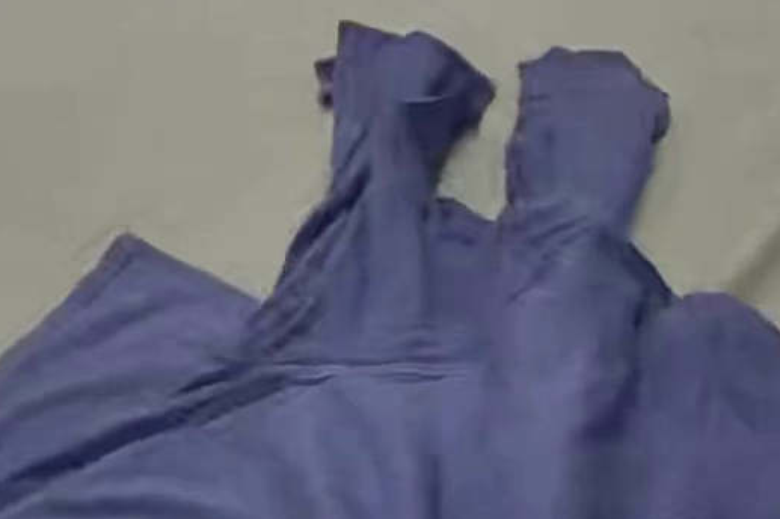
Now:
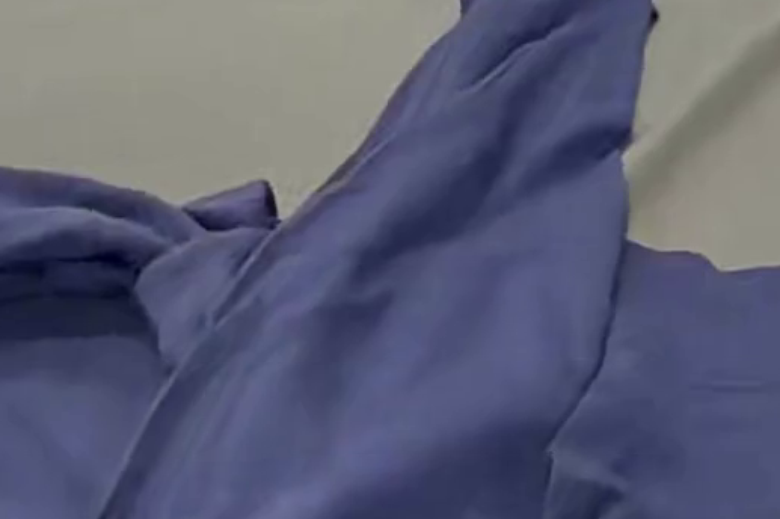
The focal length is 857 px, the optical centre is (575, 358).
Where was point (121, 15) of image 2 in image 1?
[261, 128]
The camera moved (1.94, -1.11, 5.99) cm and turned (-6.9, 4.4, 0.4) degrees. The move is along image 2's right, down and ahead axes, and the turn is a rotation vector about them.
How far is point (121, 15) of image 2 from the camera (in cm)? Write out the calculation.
Match in image 1: (261, 128)
Lens distortion: too large to triangulate
Estimated depth ≈ 45.1 cm
